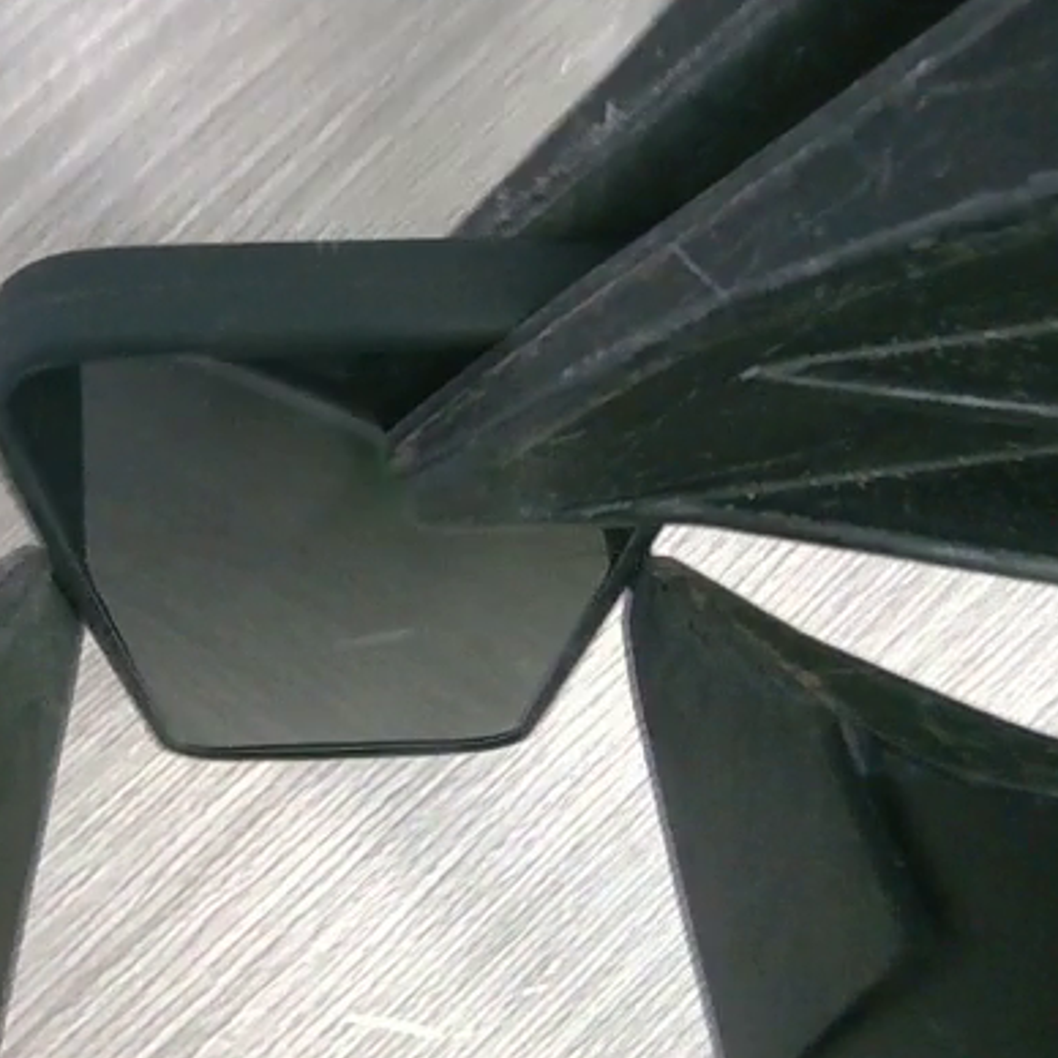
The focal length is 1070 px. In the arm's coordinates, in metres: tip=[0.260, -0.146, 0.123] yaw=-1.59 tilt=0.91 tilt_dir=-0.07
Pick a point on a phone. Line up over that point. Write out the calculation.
Phone: at (295, 576)
Where the gripper would land: (351, 575)
Error right in the picture ≈ -0.007 m
Error up in the picture ≈ 0.002 m
Picture right, in the arm's axes = (cos(yaw), sin(yaw)) = (cos(-1.59), sin(-1.59)) = (-0.019, -1.000)
Picture up, in the arm's axes = (-sin(yaw), cos(yaw)) = (1.000, -0.019)
Move = error right * picture right + error up * picture up = -0.007 * (-0.019, -1.000) + 0.002 * (1.000, -0.019) = (0.002, 0.007) m
Target = tip + move = (0.260, -0.146) + (0.002, 0.007) = (0.262, -0.139) m
Length of the move = sqrt(0.002^2 + 0.007^2) = 0.007 m
Lined up before the move (within 0.02 m)? 0.007 < 0.02, so yes
